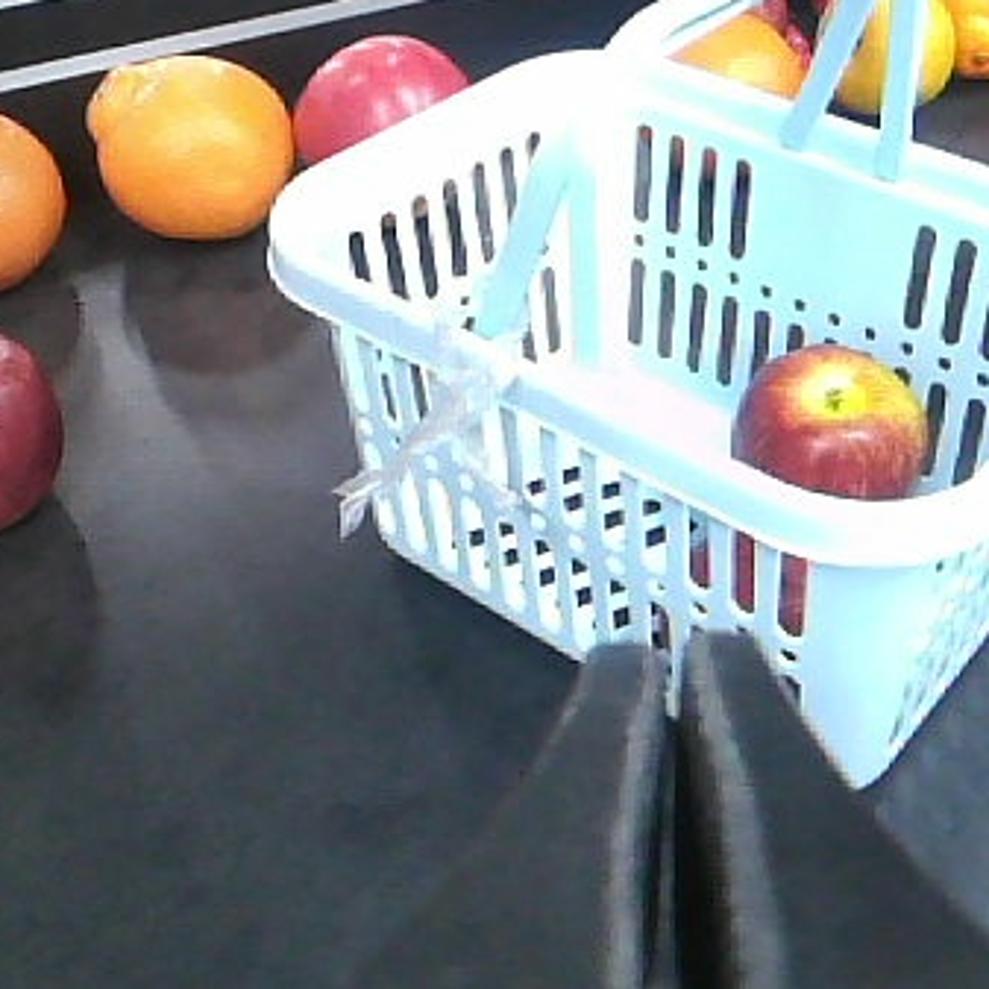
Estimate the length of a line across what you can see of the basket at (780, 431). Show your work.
Physical size: about 28.9 cm
Opposite edges: (515, 65), (956, 674)
Apparent size = sqrt((956 - 515)^2 + (674 - 65)^2) = 752 px
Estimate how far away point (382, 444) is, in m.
0.508
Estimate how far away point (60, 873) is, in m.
0.461
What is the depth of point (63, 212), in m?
0.726
